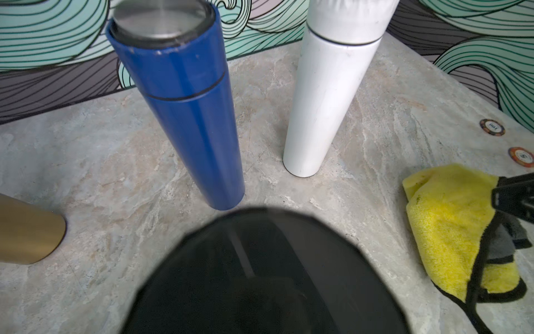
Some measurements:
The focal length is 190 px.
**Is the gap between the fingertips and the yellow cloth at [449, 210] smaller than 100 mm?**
No

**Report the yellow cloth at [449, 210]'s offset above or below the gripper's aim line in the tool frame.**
Down by 63 mm

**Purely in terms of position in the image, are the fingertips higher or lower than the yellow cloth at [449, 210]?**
Lower

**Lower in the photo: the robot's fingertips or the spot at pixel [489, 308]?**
The spot at pixel [489, 308]

